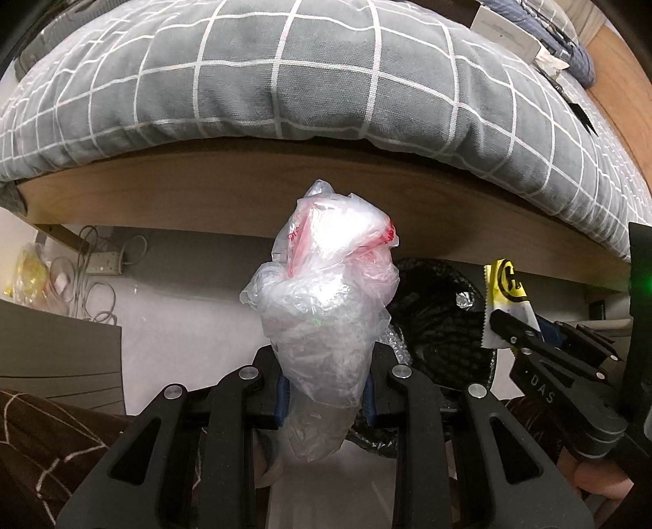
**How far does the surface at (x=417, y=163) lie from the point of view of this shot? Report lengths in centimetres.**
17.4 centimetres.

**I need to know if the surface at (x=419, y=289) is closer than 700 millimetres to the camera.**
Yep.

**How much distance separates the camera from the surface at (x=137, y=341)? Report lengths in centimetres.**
48.7 centimetres.

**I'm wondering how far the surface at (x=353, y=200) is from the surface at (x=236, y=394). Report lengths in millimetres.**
77 millimetres.

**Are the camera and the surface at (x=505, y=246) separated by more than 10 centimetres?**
Yep.

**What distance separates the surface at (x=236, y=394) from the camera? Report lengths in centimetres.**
6.8 centimetres.

